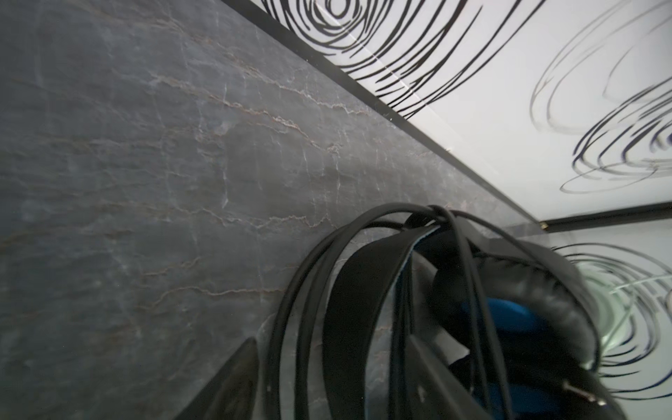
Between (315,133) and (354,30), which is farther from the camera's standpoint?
(354,30)

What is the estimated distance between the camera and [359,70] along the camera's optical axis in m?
0.233

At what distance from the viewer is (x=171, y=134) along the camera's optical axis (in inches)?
4.20

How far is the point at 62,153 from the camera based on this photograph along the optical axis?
0.084 meters

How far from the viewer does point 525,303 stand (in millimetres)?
145

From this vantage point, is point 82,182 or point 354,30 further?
point 354,30

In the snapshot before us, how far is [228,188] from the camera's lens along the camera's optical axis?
11.8 cm

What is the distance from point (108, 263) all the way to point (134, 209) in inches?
0.79

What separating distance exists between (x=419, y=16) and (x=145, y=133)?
0.213 meters

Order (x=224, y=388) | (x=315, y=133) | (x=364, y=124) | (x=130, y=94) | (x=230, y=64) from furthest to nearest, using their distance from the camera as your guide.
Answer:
(x=364, y=124), (x=315, y=133), (x=230, y=64), (x=130, y=94), (x=224, y=388)

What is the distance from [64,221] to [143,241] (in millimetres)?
23

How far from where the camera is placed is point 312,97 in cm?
16.7

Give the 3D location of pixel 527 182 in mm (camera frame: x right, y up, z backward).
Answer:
(365, 54, -442)

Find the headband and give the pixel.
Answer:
[359, 298]

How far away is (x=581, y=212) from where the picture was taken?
578 mm

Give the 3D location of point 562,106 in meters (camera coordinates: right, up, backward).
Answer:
(0.268, 0.117, -0.275)

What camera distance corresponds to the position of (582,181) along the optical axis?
17.11 inches

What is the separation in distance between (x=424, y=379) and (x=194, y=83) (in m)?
0.152
